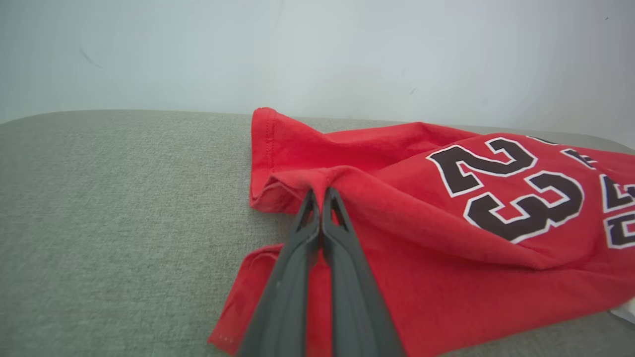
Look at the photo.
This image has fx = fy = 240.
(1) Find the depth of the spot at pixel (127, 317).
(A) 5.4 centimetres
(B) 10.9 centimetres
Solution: B
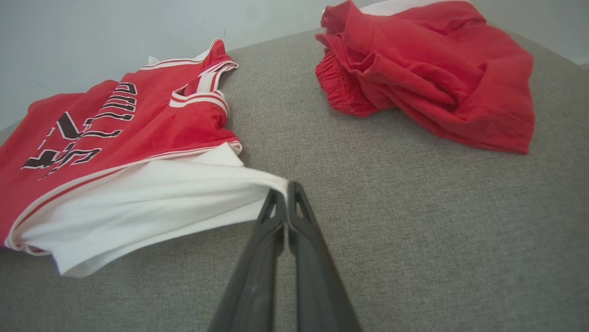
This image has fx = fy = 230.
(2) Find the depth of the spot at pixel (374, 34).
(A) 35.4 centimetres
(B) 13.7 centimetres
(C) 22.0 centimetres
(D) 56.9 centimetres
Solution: B
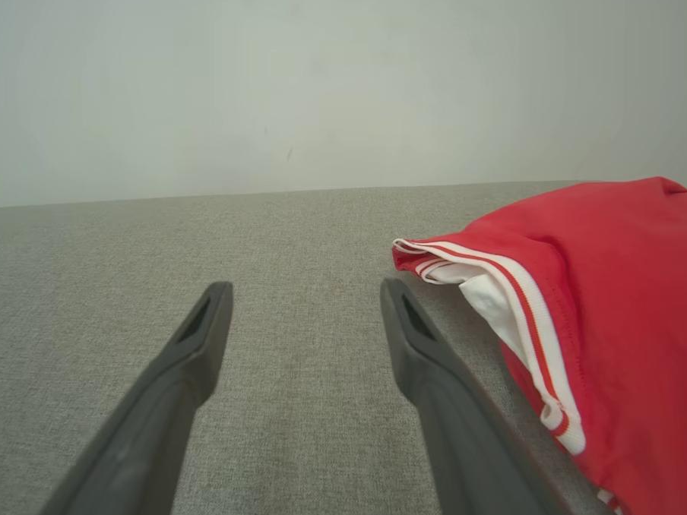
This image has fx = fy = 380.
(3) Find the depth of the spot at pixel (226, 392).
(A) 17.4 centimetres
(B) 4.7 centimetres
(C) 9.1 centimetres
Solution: A
